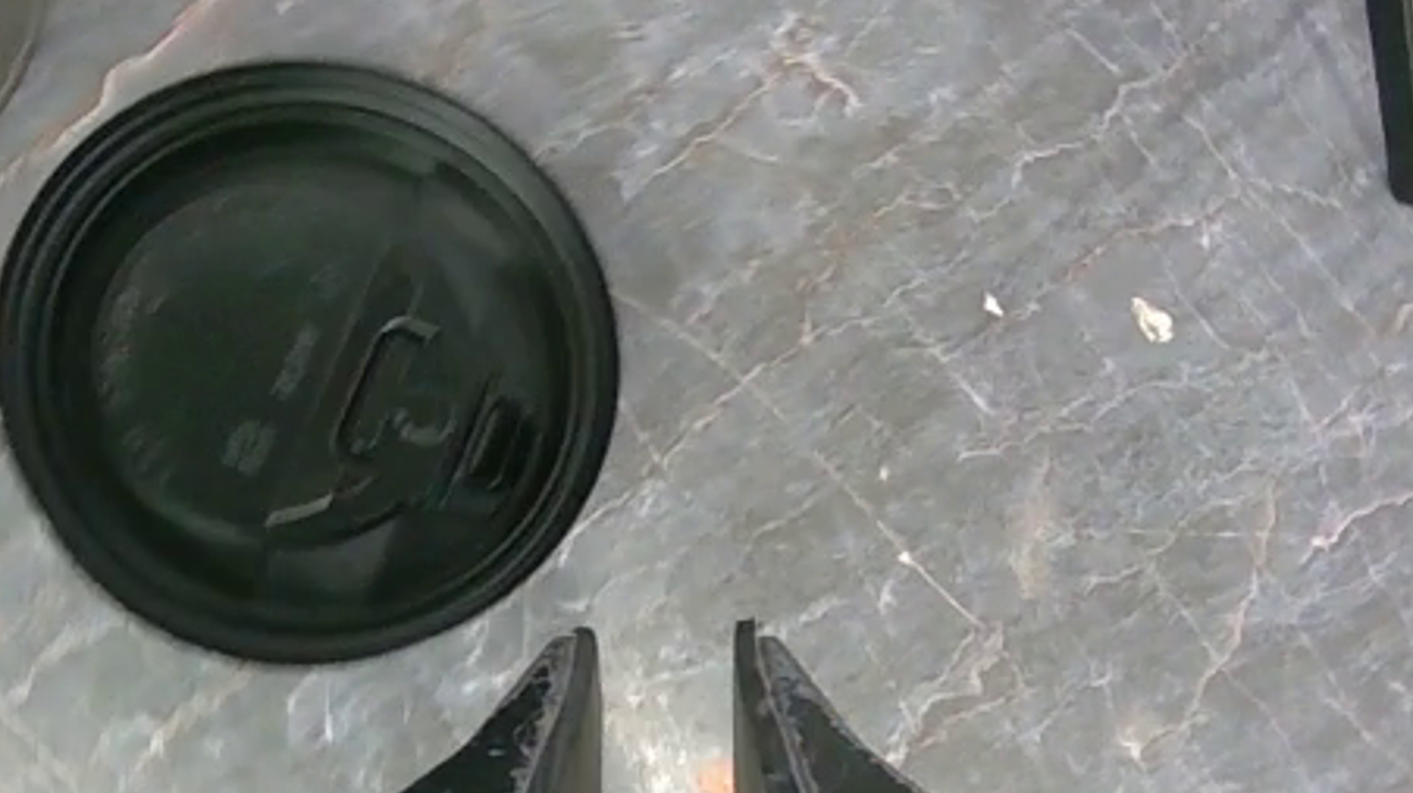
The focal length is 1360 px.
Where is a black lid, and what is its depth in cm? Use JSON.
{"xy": [302, 305], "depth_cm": 21.7}
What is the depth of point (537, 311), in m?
0.218
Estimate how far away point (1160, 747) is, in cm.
27.0
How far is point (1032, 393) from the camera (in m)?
0.270
